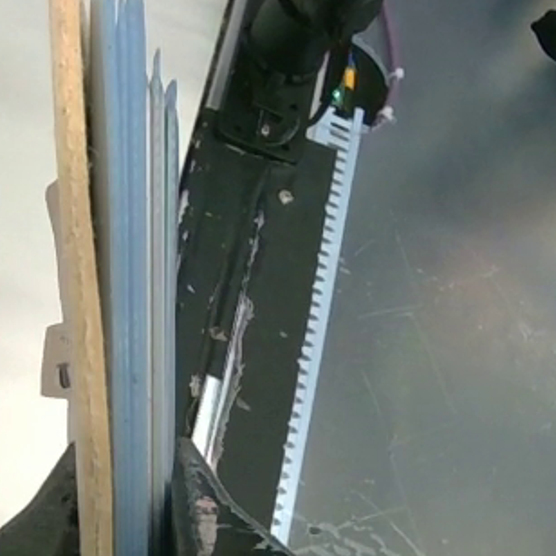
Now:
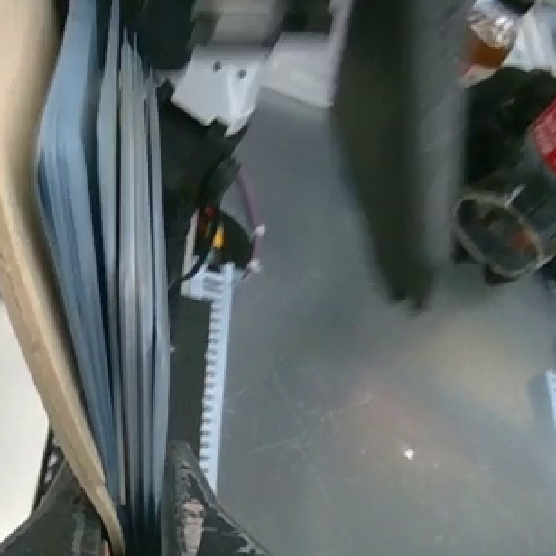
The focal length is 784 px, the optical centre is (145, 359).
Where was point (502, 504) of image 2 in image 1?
out of view
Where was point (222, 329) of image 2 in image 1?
[345, 181]
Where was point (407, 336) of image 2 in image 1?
[544, 206]
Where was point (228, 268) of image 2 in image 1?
[357, 114]
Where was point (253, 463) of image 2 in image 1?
[363, 328]
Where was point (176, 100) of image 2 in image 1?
out of view
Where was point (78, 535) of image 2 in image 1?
on the gripper
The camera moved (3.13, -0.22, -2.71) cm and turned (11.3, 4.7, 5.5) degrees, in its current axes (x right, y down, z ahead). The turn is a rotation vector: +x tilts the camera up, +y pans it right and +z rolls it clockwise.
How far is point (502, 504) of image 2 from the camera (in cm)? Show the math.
Same point in image 1: out of view, so can't triangulate
Estimated depth ≈ 67.1 cm
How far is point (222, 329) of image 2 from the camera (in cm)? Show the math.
Same point in image 1: (345, 181)
Lens distortion: small
Corrected for the turn = (345, 181) rotated by (-11.3, -4.7, -5.5) degrees = (264, 326)
Shift in x = 264 - 222 = 42 px
Pixels from centre = 264 - 145 = 119 px
Depth = (focal length · move right - pixels from centre · move ahead) / shift = (784 · 3.13 - 119 · (-2.71)) / 42 = (2453.92 - (-322.49)) / 42 = 2776.41 / 42 = 66.1 cm
